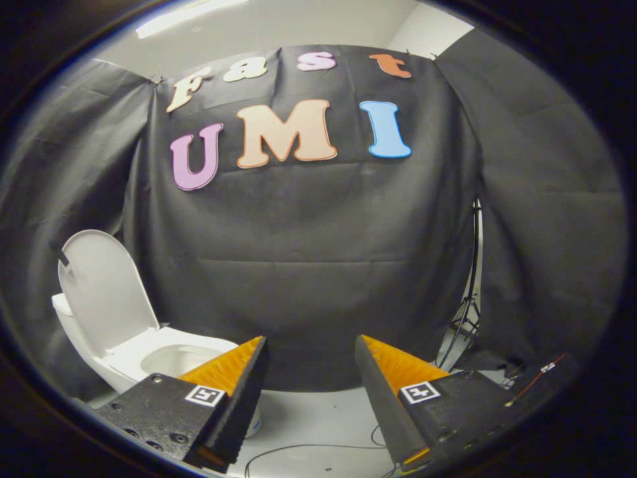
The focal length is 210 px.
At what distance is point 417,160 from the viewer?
64.2 centimetres

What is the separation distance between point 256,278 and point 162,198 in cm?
56.9

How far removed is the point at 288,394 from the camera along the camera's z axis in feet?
1.936

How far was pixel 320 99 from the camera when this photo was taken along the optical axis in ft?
2.175

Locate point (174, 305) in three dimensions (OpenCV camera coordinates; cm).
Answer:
(-60.5, 31.5, 70.7)

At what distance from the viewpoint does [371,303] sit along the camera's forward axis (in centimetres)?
65.8

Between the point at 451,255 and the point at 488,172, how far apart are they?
1.369 ft

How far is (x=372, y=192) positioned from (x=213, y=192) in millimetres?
554

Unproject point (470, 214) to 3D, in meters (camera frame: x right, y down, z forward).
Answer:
(0.590, -0.115, 0.673)

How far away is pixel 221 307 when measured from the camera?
68.8cm

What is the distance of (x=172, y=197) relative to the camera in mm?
701

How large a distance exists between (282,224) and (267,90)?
2.243 ft

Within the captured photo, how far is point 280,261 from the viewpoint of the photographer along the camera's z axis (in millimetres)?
671

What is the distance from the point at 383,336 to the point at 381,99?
1046 millimetres

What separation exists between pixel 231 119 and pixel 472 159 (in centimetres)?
98.9

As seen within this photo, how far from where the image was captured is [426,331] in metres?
0.716

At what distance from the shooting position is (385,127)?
652 millimetres

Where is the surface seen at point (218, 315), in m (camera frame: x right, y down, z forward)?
(-0.375, 0.327, 0.690)
